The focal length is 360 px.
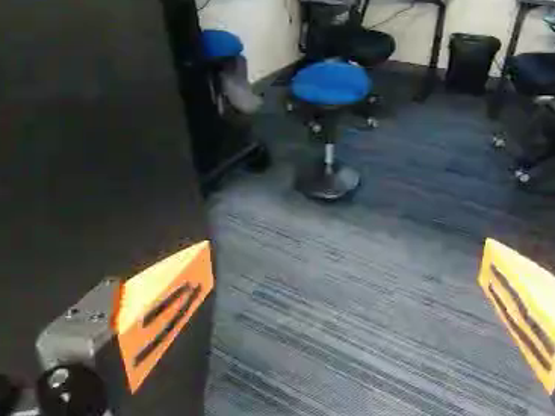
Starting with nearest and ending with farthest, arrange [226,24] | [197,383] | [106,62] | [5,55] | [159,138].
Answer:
1. [5,55]
2. [106,62]
3. [159,138]
4. [197,383]
5. [226,24]

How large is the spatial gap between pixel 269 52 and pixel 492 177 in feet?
6.213

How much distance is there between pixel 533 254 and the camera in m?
1.301

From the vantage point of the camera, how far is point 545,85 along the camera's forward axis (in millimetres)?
1386

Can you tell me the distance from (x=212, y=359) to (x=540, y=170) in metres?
1.792

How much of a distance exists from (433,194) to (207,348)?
1.155m

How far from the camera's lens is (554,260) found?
4.155 ft

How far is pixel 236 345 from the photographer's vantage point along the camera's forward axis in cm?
117.1

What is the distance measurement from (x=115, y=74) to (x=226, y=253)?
93.1 centimetres

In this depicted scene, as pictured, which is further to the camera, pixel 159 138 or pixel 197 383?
pixel 197 383

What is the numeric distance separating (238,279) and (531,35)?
2690 millimetres

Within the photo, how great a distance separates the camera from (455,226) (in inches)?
57.41

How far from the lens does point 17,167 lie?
1.394ft

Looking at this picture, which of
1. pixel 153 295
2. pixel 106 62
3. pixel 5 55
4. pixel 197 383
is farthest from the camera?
pixel 197 383

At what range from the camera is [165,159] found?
0.875 m

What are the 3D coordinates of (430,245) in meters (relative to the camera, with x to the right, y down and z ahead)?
(0.613, 0.155, 1.395)

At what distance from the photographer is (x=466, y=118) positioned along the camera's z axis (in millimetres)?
2228

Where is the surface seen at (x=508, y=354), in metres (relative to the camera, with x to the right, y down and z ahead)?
(0.694, 0.445, 1.032)

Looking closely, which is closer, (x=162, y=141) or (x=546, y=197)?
(x=162, y=141)

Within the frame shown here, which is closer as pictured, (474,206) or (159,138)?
(159,138)

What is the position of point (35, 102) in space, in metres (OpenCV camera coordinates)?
(-0.272, -0.123, 0.447)

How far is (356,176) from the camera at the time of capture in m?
1.680

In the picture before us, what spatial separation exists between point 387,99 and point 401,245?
1.501 m
